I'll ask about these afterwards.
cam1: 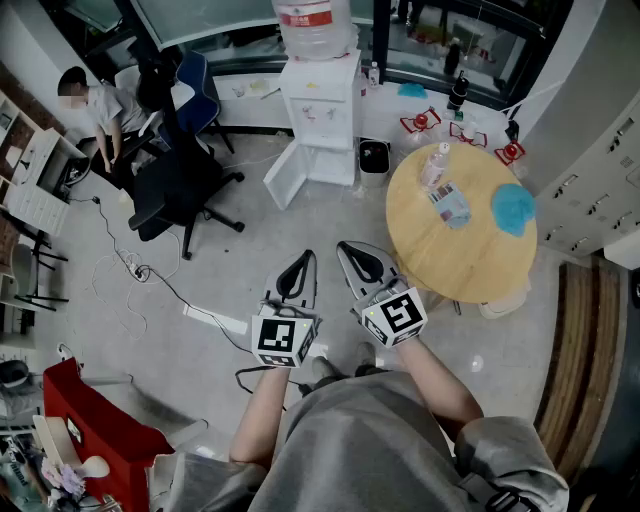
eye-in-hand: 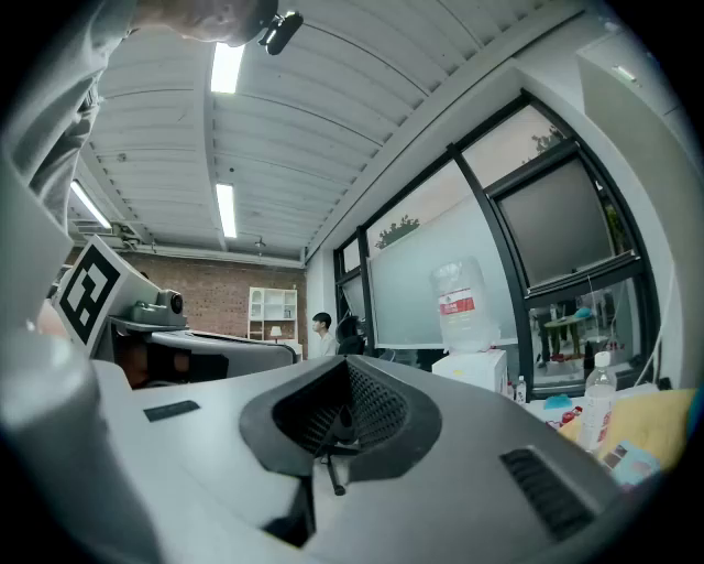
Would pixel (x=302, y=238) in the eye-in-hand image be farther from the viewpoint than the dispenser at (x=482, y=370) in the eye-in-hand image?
yes

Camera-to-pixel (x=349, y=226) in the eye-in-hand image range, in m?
approx. 2.65 metres

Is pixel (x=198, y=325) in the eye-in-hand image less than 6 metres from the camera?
yes

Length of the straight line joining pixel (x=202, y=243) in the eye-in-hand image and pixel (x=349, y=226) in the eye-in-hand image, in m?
approx. 2.99 metres

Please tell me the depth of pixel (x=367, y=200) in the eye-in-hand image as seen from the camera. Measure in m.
approx. 2.08 metres

